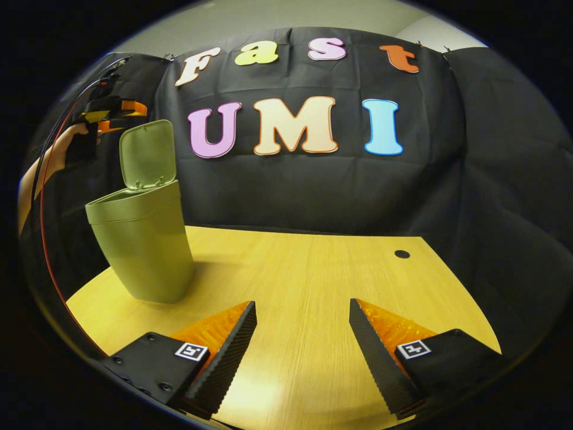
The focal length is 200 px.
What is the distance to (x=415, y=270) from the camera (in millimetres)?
417

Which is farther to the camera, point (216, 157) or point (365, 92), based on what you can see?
point (216, 157)

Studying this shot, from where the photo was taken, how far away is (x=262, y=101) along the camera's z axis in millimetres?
694

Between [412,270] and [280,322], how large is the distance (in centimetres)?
36.9

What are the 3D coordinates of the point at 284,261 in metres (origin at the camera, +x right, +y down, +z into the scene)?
(-0.006, 0.137, 0.508)

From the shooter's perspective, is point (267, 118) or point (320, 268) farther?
point (267, 118)

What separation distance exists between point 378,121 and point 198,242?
0.848 m

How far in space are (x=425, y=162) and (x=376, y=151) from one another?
22.2 cm

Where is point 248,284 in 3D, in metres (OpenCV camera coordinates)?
(-0.087, 0.173, 0.408)

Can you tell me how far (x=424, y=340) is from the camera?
0.058 metres

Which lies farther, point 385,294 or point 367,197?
point 367,197

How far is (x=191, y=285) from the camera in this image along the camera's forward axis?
0.399m

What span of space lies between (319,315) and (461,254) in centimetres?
82.8

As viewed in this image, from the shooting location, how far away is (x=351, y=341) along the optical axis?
237mm

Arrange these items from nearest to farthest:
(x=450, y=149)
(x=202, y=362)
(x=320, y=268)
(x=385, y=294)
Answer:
(x=202, y=362) < (x=385, y=294) < (x=320, y=268) < (x=450, y=149)

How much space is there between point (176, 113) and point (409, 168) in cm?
106.5

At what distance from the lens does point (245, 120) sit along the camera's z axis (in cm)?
73.0

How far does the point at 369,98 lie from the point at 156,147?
0.760m

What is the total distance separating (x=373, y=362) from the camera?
7.0cm

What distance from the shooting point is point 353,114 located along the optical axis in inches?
25.44

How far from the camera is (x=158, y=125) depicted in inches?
13.42

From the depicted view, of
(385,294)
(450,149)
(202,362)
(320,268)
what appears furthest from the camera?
(450,149)

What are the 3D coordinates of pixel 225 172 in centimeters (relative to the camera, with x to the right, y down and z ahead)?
(-26.1, -21.1, 80.8)
